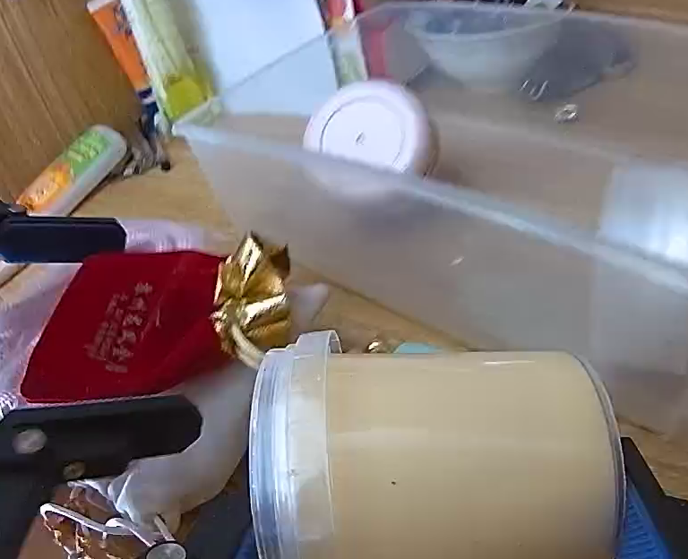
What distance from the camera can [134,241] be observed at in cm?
22.4

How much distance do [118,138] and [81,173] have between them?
0.143ft

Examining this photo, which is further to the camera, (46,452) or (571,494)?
(46,452)

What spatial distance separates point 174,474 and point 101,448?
0.131ft

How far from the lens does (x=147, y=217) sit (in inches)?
14.17

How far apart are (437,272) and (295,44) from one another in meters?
0.25

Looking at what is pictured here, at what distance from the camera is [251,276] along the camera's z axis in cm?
17.7

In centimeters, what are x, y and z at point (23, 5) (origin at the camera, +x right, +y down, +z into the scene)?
(-28.5, -23.1, 37.4)

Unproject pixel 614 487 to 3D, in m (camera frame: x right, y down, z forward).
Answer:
(0.048, 0.038, 0.087)

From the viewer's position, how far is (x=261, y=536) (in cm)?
8.6

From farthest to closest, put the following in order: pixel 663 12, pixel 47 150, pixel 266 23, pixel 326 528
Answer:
pixel 47 150, pixel 266 23, pixel 663 12, pixel 326 528

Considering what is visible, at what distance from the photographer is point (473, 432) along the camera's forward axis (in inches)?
3.58

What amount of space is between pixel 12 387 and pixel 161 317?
0.07 meters

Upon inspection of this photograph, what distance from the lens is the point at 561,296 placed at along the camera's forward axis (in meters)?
0.14

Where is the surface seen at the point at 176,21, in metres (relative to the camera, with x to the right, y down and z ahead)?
(-0.145, -0.208, 0.405)

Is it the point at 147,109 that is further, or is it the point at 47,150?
the point at 147,109

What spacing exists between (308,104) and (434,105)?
0.09 meters

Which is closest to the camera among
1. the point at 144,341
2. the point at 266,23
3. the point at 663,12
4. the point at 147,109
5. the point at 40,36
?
the point at 144,341

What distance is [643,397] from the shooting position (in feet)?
0.47

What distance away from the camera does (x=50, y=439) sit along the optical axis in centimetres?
11.3

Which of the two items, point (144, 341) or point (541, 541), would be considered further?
point (144, 341)

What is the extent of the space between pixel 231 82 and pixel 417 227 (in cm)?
32.0

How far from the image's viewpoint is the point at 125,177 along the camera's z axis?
1.390 ft
